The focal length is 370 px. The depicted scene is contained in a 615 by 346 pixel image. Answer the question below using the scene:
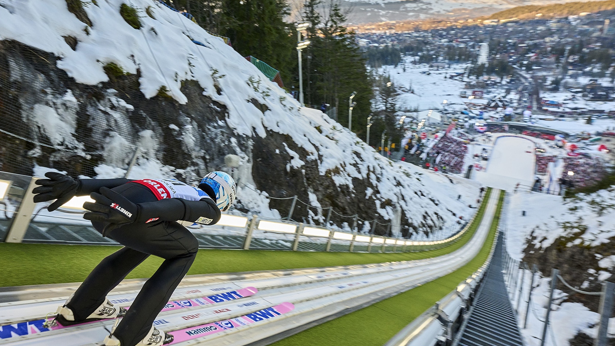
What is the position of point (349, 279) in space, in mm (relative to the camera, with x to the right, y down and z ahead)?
(916, 2315, 7983)

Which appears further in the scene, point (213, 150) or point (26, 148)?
point (213, 150)

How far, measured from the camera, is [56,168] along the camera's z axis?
8.78m

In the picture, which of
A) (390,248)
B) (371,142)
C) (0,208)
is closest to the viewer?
(0,208)

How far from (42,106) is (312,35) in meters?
53.7

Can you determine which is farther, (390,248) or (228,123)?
(390,248)

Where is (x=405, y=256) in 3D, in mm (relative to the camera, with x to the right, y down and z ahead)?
(5255, 4453, 19543)

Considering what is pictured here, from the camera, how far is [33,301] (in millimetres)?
3181

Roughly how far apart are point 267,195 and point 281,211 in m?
0.85

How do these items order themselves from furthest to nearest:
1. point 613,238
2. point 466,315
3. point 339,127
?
1. point 339,127
2. point 613,238
3. point 466,315

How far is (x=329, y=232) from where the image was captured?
40.8 feet

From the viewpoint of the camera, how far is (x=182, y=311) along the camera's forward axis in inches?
148

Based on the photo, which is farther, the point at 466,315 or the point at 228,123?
the point at 228,123

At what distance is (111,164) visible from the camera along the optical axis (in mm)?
9954

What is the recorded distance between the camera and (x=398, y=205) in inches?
1095

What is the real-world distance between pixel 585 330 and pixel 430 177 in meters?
56.8

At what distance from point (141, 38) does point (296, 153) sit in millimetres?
7854

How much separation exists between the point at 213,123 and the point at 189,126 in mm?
1238

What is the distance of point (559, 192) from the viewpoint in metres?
71.8

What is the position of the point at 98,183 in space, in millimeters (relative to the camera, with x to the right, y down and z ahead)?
(-1454, 74, 2668)

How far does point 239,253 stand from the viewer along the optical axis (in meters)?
8.01

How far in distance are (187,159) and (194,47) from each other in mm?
6005

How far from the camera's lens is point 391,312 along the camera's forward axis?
6322 millimetres
